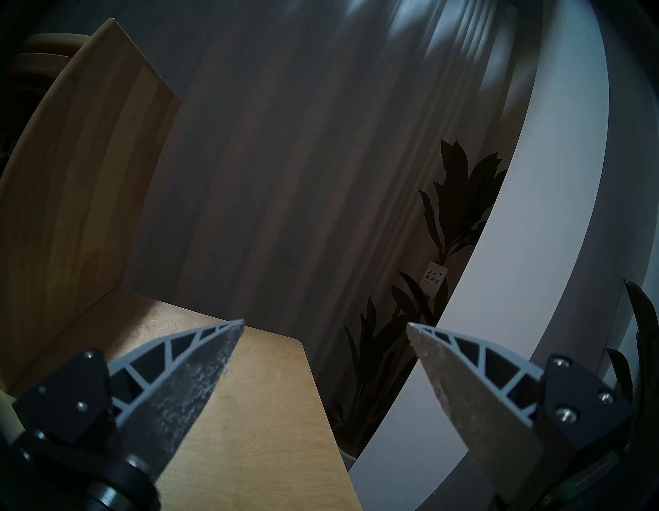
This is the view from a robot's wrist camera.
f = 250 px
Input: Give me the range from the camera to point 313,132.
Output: Relative to the camera, point 313,132 sits at a depth of 40.4 in.
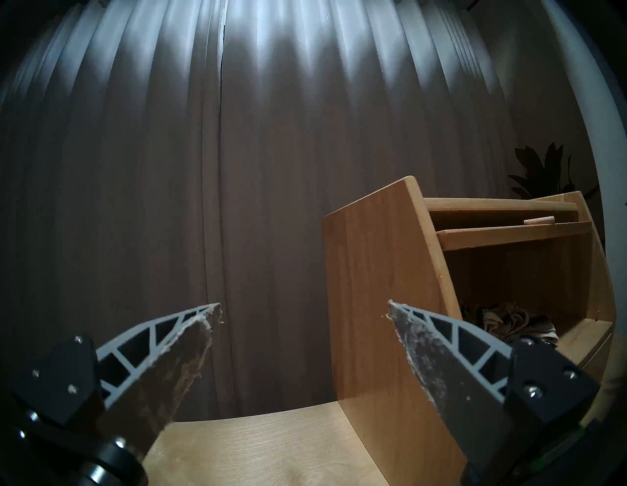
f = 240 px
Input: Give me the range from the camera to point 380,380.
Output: Relative to the camera, point 380,380 sits at a depth of 11.0 in.
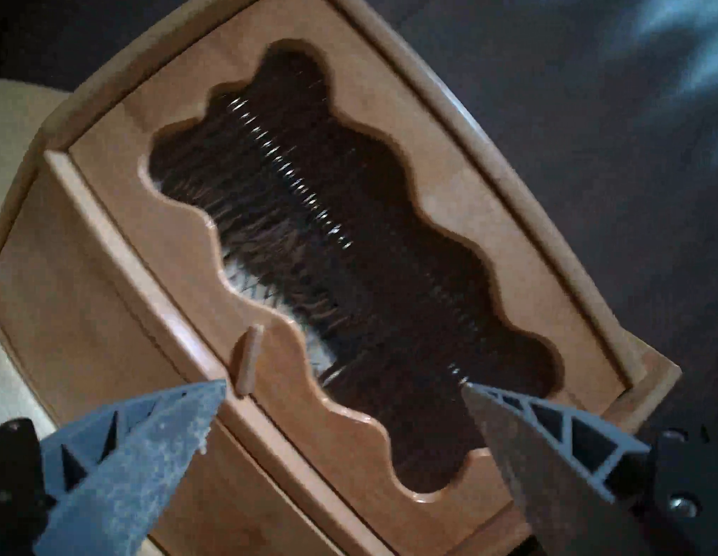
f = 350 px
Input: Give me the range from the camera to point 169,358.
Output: Relative to the camera, point 169,358 sits at a depth of 7.4 in.
